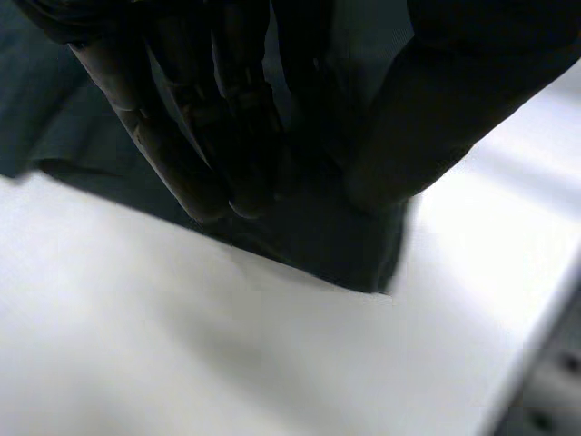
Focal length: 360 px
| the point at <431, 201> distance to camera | 20.4 cm |
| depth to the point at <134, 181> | 21.4 cm |
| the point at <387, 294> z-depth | 19.0 cm |
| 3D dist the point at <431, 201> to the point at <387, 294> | 6.0 cm |
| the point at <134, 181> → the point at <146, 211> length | 2.1 cm |
